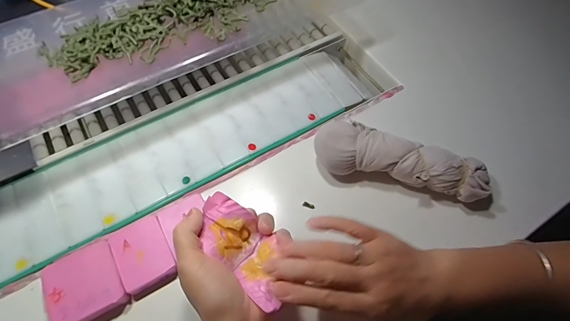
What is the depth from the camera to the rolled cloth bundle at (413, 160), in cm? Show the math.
Opposite edges: (314, 141), (490, 178)
Physical span parallel to the image plane ≈ 22.1 cm
Apparent span = √((490 - 314)² + (178 - 141)²) = 180 px
Focal length ≈ 330 px
Depth = focal length · physical span / apparent span = 330 · 22.1 / 180 = 40.5 cm
